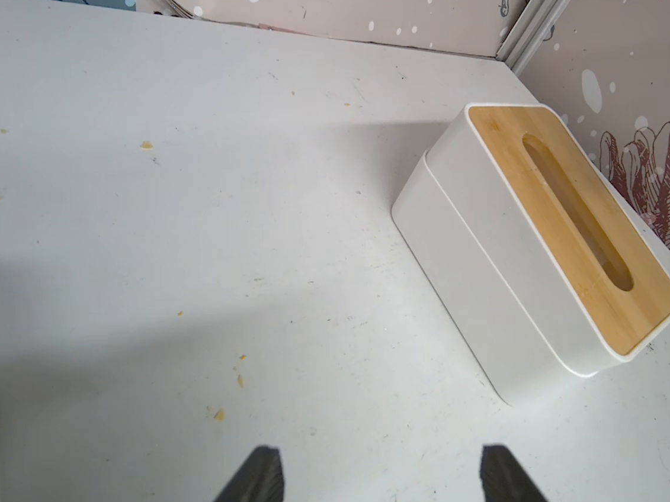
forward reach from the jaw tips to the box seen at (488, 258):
6.5 inches
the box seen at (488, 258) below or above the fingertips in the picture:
above
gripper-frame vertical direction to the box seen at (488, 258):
down
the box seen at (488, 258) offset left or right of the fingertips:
2.7 inches to the right
